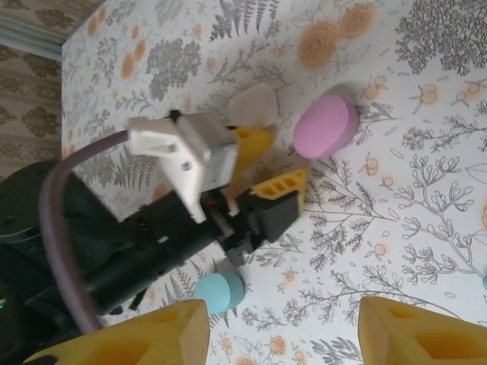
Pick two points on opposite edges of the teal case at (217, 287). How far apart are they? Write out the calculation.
Real size ≈ 3.9 cm
Endpoints: (214, 273), (224, 311)
Size in pixels = √((224 - 214)² + (311 - 273)²) = 39 px
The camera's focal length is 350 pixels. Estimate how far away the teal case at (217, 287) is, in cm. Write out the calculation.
Depth = focal length × real size / size in pixels = 350 × 3.9 / 39 = 35.0 cm
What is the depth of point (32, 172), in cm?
22.3
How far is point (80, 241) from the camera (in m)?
0.217
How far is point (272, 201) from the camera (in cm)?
27.8
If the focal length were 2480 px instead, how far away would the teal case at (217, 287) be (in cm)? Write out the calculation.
Depth = focal length × real size / size in pixels = 2480 × 3.9 / 39 = 248.0 cm
